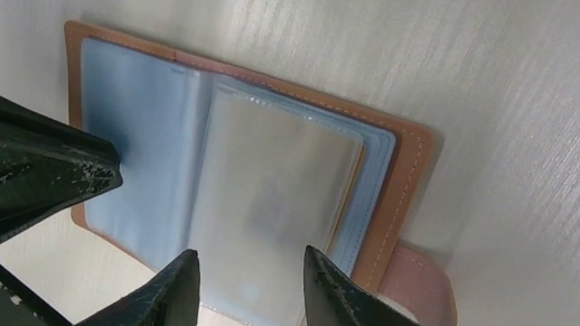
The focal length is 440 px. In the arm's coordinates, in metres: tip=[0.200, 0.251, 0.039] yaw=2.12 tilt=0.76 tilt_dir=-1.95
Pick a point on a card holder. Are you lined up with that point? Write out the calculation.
Card holder: pixel (249, 167)
Going straight down, the gripper lands at: (283, 236)
Offset right in the picture ~ -0.015 m
Offset up in the picture ~ 0.025 m
Picture right, in the arm's axes = (cos(yaw), sin(yaw)) = (cos(2.12), sin(2.12)) = (-0.522, 0.853)
Picture up, in the arm's axes = (-sin(yaw), cos(yaw)) = (-0.853, -0.522)
Move = offset right * picture right + offset up * picture up = -0.015 * (-0.522, 0.853) + 0.025 * (-0.853, -0.522) = (-0.013, -0.026) m
New position = tip + move = (0.200, 0.251) + (-0.013, -0.026) = (0.187, 0.225) m
Distance to move = sqrt((-0.013)**2 + (-0.026)**2) = 0.029 m
Lined up (within 0.02 m)? 0.029 >= 0.02, so no
